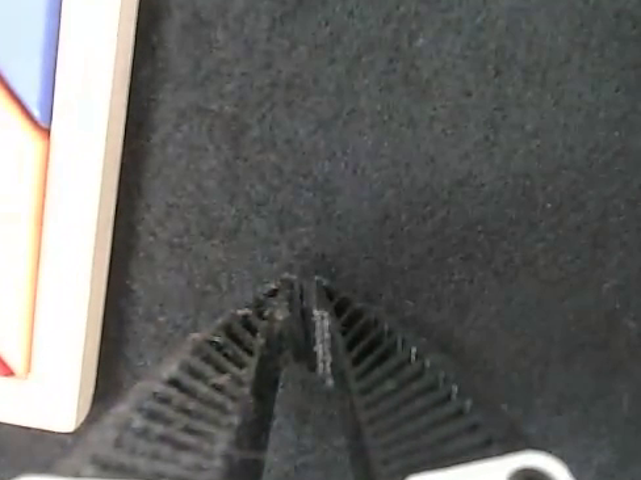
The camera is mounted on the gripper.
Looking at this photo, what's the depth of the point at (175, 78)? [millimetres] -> 118
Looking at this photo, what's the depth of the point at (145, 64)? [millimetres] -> 118
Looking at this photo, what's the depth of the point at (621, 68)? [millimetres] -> 112
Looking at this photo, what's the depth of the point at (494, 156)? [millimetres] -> 118
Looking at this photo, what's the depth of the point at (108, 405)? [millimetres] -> 137
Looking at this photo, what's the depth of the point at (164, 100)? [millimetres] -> 119
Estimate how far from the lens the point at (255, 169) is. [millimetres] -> 121
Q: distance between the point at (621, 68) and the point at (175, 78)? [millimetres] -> 87
